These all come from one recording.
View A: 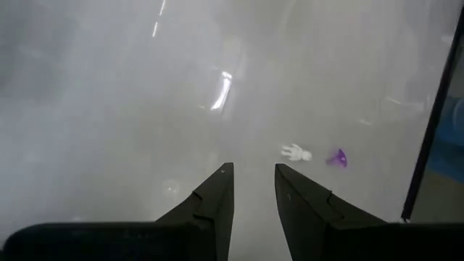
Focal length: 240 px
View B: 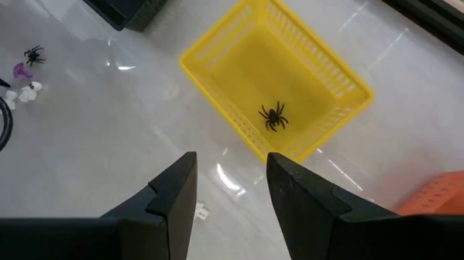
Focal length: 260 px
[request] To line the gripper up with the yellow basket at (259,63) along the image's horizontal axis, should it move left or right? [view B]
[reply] Right.
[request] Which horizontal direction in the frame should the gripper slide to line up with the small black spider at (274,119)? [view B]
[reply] Right.
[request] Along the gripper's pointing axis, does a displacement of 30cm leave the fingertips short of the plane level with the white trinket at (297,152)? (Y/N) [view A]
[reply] N.
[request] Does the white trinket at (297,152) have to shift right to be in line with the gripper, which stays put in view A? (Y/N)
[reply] N.
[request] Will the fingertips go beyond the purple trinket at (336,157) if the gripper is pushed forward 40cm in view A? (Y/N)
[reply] Y.
